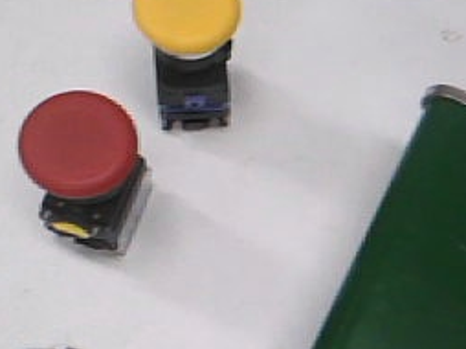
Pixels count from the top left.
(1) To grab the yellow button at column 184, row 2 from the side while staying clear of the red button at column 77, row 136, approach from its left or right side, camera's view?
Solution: right
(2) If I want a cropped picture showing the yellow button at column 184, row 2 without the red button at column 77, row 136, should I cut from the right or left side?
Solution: left
